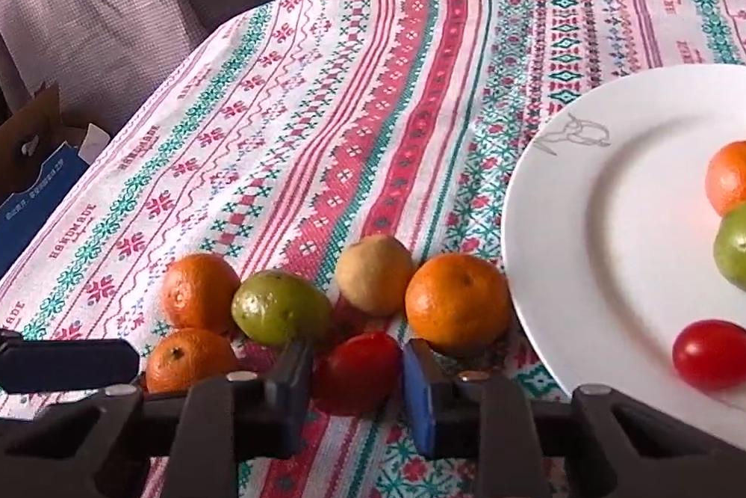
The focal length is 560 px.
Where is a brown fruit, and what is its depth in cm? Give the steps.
Position in the image: (375, 274)
Endpoints: (361, 313), (386, 236)
Span in the image = sqrt((386 - 361)^2 + (313 - 236)^2) = 81 px
True span: about 2.7 cm
Distance from the camera = focal length * true span / span in the image = 560 * 2.7 / 81 = 18.7 cm
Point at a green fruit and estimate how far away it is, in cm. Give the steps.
Position in the image: (280, 307)
Endpoints: (231, 308), (331, 308)
Span in the image = 331 - 231 = 100 px
True span: about 3.5 cm
Distance from the camera = focal length * true span / span in the image = 560 * 3.5 / 100 = 19.6 cm
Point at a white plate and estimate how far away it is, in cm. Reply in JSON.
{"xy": [608, 197], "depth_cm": 19.3}
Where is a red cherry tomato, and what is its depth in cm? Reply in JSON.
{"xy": [358, 371], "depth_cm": 14.3}
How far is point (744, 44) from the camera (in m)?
0.25
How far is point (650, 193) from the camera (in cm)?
19.0
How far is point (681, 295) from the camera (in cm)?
15.7
